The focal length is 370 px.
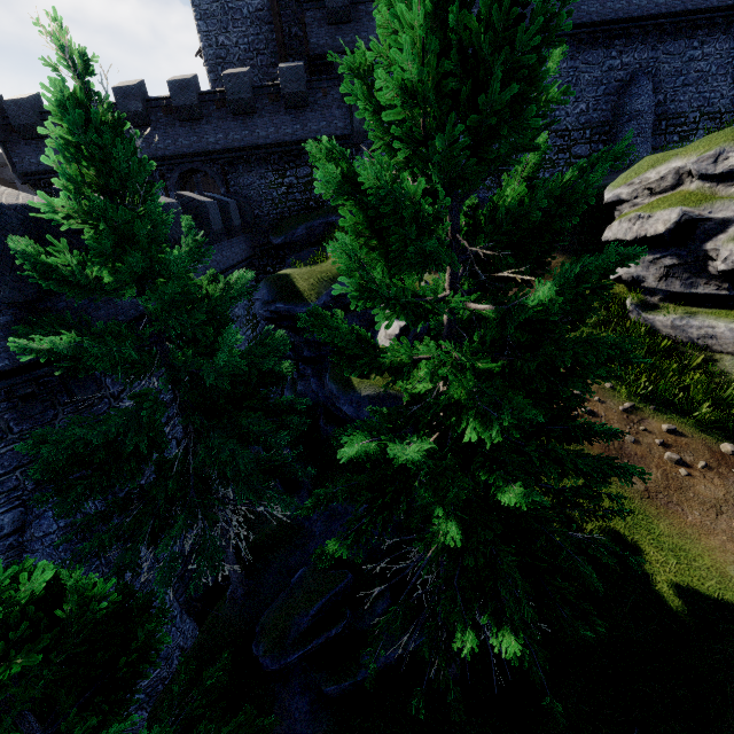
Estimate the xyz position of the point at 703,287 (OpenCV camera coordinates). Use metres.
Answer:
(10.33, -2.45, 11.26)

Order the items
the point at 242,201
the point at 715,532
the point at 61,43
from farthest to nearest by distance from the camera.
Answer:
the point at 242,201 > the point at 715,532 > the point at 61,43

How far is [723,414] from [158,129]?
28536mm

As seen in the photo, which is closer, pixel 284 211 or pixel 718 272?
pixel 718 272

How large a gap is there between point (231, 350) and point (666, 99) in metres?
32.5

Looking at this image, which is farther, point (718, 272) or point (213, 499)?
point (718, 272)

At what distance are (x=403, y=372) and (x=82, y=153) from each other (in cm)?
659

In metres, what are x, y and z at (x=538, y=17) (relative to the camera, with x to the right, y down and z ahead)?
(1.31, -2.67, 2.81)

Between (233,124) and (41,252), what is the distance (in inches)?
739

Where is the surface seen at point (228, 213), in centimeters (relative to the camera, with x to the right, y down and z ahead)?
(-708, -785, 1881)

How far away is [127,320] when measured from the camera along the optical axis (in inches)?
416

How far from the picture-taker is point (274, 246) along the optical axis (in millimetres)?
22375

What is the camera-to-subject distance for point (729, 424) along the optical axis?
32.0 feet

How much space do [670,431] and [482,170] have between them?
32.6 ft

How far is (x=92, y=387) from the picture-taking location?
30.1 ft

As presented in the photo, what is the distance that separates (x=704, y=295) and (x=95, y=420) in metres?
16.6

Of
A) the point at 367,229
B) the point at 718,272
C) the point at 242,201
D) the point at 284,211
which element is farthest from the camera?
the point at 284,211

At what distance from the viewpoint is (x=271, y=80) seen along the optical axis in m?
24.2

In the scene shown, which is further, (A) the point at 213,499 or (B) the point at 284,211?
(B) the point at 284,211

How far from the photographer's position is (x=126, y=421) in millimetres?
7070

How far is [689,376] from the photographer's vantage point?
10906 millimetres

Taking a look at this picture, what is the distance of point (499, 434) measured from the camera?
10.6 ft

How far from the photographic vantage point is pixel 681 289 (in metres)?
11.7
